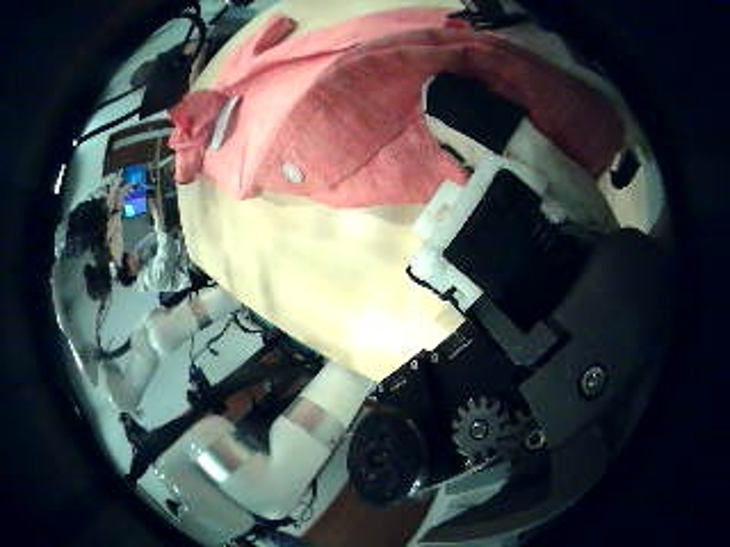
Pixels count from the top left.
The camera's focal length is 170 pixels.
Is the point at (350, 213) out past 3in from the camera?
yes

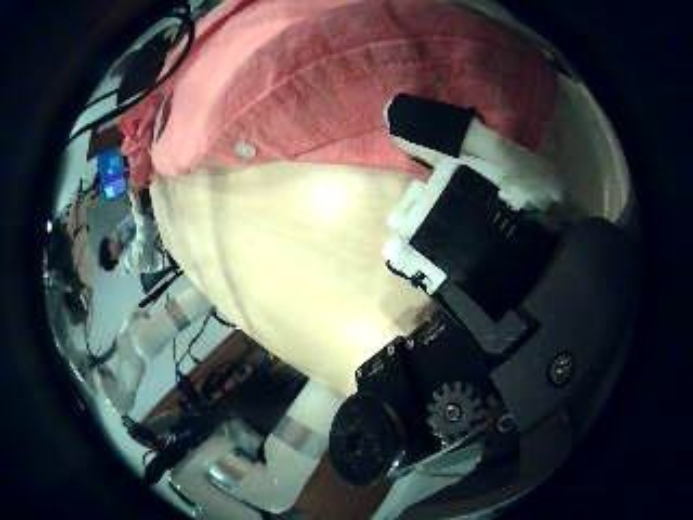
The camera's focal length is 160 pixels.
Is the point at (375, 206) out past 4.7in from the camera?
no

